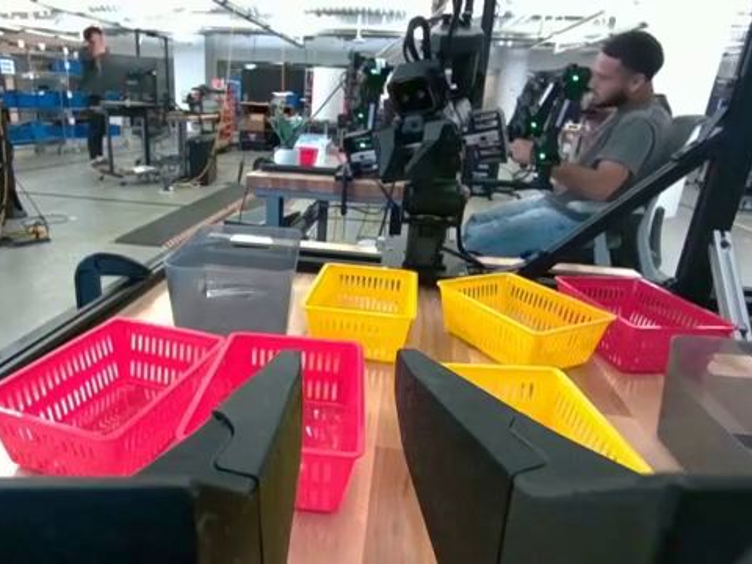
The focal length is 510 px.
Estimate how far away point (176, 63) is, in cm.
472.6
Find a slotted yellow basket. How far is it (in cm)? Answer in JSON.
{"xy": [533, 389], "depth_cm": 40.8}
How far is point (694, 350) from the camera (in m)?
0.392
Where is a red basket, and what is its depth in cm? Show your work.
Position in the image: (83, 414)
Endpoints: (13, 458), (221, 338)
Apparent size = sqrt((221 - 13)**2 + (458 - 338)**2) = 240 px
Real size ~ 17.5 cm
Depth = focal length * real size / apparent size = 510 * 17.5 / 240 = 37.2 cm
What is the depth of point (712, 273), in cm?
67.0
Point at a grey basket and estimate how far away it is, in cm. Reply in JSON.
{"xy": [216, 298], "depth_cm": 55.1}
